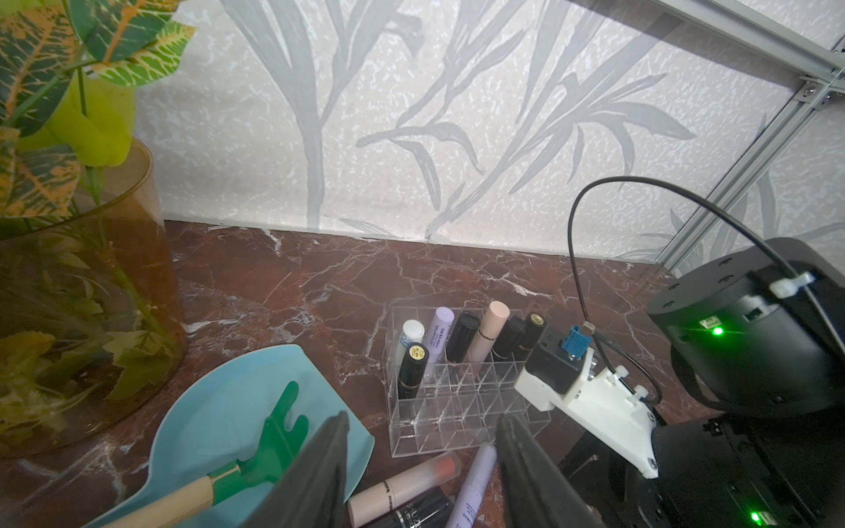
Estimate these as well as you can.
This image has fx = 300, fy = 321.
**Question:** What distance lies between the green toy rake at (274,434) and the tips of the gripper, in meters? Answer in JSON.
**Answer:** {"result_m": 0.197}

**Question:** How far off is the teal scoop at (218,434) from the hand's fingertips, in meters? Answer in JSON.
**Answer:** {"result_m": 0.224}

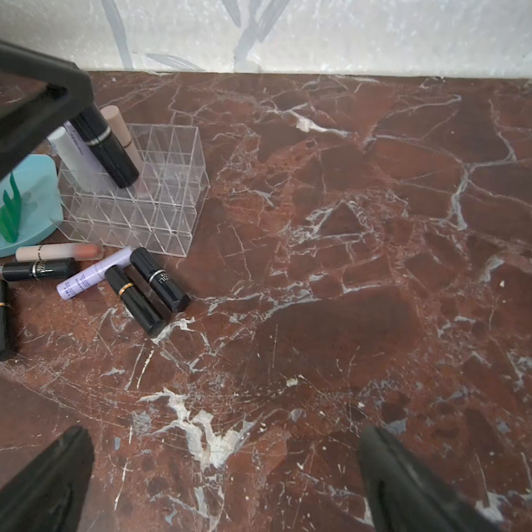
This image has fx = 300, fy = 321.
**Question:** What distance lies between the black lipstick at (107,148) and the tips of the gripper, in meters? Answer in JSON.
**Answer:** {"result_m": 0.188}

